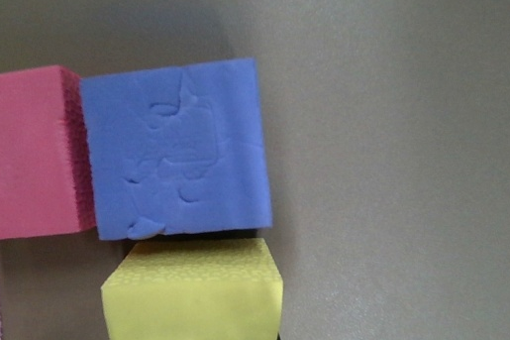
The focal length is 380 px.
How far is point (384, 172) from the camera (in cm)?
18.8
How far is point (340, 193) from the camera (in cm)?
19.0
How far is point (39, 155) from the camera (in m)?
0.14
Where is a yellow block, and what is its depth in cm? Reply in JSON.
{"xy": [192, 307], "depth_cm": 12.6}
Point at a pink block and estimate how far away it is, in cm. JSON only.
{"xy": [5, 163], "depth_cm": 13.9}
